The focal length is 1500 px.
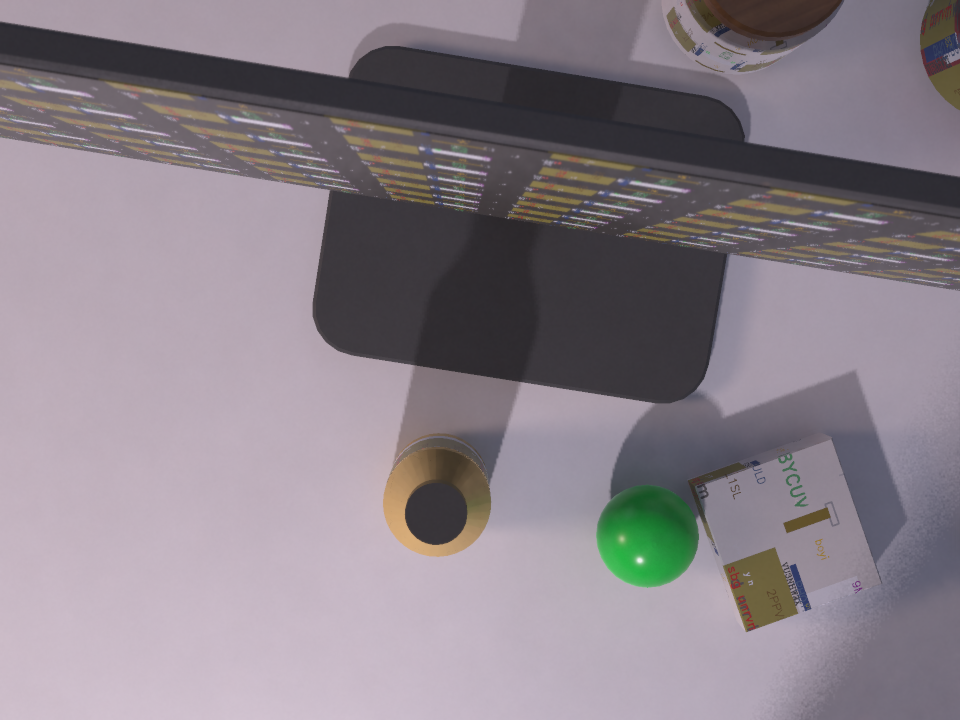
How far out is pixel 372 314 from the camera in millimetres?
817

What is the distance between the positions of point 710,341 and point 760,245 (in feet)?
0.834

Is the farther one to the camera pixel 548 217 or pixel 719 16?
pixel 719 16

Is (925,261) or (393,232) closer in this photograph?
(925,261)

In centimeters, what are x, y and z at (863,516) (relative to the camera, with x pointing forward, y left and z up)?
(83.7, -21.4, -8.7)

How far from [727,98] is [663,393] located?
0.545 ft

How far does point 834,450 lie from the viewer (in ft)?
2.643

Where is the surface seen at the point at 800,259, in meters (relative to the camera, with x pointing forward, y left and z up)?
(0.626, -0.134, 0.042)

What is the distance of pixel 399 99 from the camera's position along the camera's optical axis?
1.073 ft

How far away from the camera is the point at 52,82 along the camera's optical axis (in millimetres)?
358

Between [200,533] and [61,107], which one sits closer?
[61,107]

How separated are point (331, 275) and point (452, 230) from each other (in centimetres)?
7.0

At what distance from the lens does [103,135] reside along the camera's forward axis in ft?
1.755

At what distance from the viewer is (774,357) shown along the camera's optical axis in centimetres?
83.1

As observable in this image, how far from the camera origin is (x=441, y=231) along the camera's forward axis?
2.675ft

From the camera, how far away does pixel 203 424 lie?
0.829 meters

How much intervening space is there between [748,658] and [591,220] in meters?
0.356
